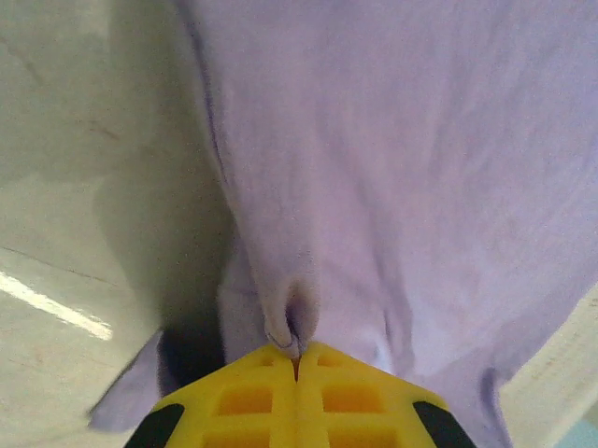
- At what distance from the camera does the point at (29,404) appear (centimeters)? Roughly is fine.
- 15 cm.
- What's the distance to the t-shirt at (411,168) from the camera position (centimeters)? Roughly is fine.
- 19 cm.
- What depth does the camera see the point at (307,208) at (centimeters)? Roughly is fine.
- 16 cm.
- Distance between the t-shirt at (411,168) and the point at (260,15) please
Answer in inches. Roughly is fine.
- 4 in.
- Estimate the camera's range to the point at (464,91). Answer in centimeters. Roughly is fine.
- 17 cm.
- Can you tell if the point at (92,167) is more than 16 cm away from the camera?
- No.
